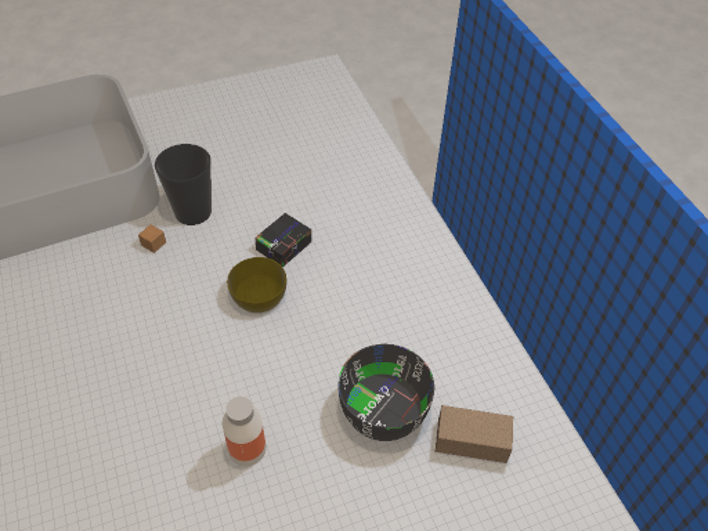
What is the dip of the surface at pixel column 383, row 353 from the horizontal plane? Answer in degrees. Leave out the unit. 85
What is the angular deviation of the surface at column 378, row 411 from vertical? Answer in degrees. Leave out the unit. 90
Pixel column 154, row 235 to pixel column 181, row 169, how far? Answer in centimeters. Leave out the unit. 11.4
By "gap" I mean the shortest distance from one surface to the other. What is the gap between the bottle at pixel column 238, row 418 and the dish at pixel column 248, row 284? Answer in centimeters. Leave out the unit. 17.3
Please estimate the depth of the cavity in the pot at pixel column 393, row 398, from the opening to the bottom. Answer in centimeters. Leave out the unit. 5.4
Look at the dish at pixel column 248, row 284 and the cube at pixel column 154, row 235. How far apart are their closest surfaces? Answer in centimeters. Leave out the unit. 13.3
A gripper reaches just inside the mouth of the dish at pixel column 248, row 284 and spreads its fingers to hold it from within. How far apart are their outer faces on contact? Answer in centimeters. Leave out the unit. 7.8
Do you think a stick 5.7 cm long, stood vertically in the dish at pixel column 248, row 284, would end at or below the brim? Nope
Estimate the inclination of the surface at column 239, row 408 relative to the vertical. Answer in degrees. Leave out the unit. 90
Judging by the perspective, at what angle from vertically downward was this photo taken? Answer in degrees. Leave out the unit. 40
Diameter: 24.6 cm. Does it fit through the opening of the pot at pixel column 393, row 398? Nope
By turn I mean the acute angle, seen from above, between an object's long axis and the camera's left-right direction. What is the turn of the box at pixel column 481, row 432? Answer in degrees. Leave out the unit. 9
